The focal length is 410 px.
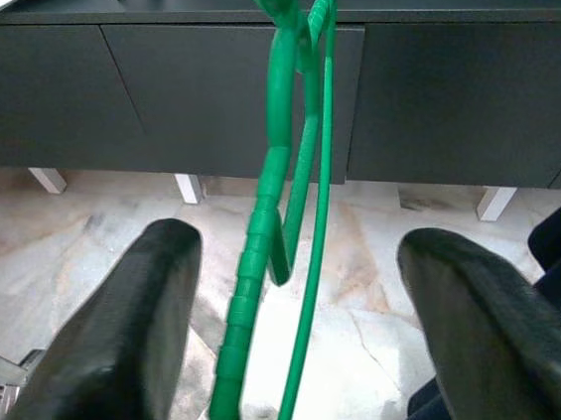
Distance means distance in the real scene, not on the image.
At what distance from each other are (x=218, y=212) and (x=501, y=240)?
0.663 metres

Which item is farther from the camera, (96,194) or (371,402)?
(96,194)

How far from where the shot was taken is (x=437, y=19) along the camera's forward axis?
51.3 cm

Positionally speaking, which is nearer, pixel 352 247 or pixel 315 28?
pixel 315 28

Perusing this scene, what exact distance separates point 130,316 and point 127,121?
707 mm

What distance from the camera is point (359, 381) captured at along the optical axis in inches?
29.40

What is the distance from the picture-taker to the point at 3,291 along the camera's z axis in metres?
0.918

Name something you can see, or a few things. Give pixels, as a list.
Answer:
- green hanger (283, 206)

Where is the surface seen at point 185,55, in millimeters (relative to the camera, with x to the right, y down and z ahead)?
(-139, -226, 582)

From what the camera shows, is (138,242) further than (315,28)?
No

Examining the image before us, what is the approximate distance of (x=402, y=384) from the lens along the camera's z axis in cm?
73.8

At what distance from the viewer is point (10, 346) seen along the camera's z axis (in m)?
0.837

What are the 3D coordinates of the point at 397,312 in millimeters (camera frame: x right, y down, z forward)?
(240, 210, 820)

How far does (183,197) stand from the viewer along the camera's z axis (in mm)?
1043

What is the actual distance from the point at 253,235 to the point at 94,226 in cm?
103.7

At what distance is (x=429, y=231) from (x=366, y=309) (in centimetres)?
77.6

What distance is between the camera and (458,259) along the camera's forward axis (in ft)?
0.250

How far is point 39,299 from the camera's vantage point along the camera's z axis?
0.897 meters
